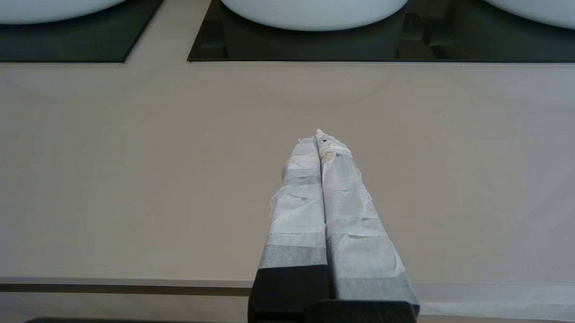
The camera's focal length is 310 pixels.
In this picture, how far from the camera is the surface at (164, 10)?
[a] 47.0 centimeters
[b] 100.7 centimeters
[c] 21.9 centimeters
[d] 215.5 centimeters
[a]
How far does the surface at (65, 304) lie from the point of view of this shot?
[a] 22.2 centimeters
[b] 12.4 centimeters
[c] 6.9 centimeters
[a]
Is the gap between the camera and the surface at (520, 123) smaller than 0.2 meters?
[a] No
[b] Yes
[a]
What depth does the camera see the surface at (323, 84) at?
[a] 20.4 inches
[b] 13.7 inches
[b]
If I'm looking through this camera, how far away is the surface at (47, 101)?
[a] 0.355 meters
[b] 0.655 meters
[a]
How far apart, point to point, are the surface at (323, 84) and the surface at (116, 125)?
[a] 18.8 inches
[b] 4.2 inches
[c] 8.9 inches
[c]
